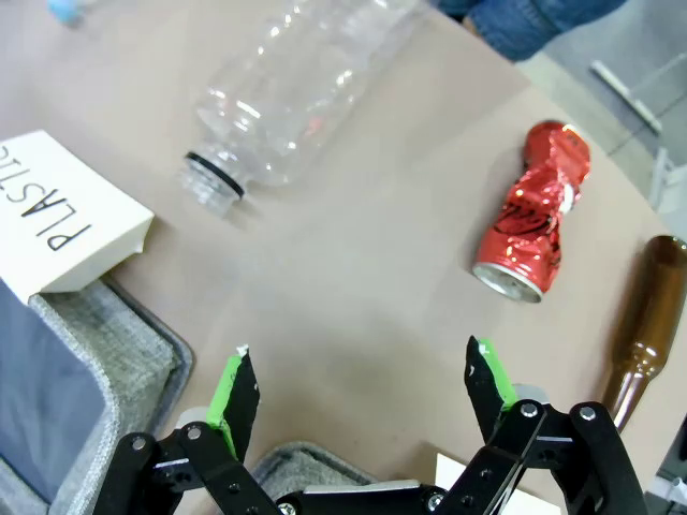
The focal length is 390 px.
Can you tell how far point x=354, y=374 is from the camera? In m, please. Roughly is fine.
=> About 0.25 m.
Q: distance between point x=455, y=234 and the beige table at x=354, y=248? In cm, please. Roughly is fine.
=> They're about 7 cm apart.
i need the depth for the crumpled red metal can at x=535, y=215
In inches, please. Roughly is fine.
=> That's 9 in.
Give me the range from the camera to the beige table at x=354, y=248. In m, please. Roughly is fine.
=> Around 0.26 m.
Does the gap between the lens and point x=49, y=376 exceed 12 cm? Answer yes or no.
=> yes
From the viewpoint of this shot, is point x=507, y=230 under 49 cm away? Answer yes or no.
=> yes
